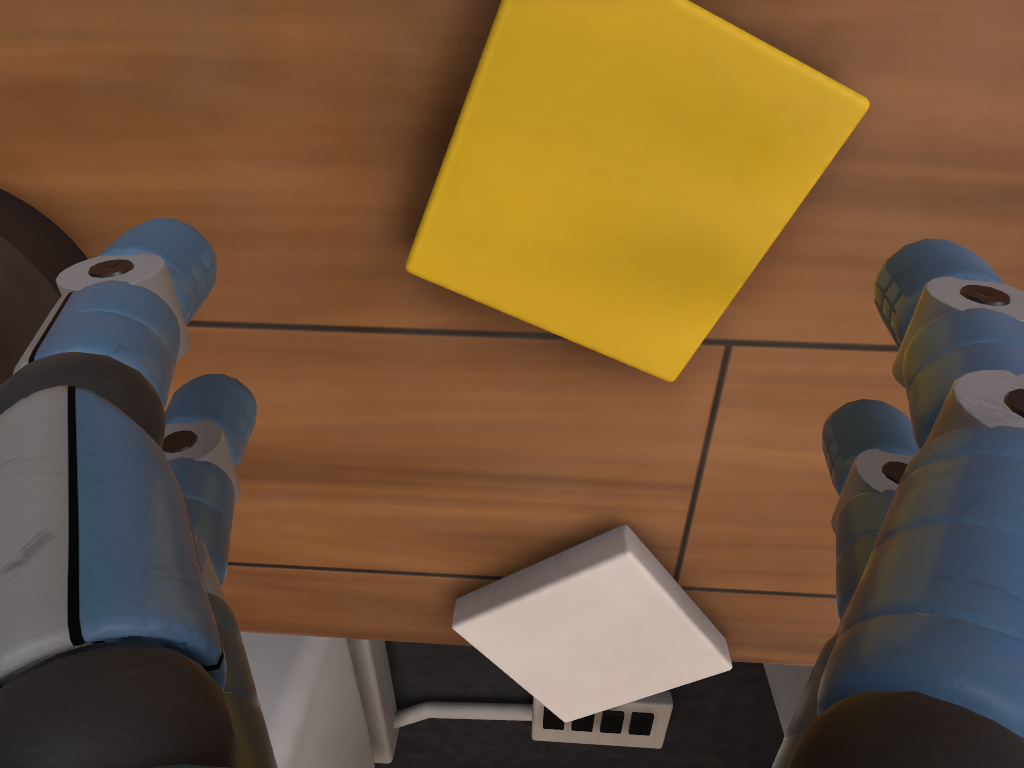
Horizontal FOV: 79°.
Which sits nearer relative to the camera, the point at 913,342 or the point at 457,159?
the point at 913,342

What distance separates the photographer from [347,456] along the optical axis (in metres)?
0.24

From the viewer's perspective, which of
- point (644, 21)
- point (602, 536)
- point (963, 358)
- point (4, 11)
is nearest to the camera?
point (963, 358)

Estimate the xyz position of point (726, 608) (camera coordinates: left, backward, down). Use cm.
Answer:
(-9.3, -27.1, 9.8)

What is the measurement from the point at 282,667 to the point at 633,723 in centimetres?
100.1

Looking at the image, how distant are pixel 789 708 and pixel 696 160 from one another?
1.37 meters

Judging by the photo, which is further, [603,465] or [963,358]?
[603,465]

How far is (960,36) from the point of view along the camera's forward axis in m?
0.15

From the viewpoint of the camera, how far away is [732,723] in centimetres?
179.7

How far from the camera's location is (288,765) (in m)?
1.10

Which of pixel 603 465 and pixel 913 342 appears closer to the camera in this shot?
pixel 913 342

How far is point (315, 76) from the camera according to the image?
6.46 inches

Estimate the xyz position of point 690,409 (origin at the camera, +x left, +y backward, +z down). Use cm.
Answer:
(-6.1, -21.5, 0.9)

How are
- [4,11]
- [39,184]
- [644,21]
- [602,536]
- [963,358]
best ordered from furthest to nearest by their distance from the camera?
1. [602,536]
2. [39,184]
3. [4,11]
4. [644,21]
5. [963,358]

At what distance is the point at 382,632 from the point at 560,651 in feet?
0.28

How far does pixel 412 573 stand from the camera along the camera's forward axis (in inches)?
10.68

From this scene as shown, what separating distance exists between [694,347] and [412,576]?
162 mm

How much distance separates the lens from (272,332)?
208 mm

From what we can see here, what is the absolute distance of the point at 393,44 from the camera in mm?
159

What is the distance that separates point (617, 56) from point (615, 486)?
148 millimetres

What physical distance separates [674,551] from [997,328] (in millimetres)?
183

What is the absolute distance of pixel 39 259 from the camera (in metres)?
0.18

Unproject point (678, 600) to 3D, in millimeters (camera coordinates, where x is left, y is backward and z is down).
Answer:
(-67, -252, 87)
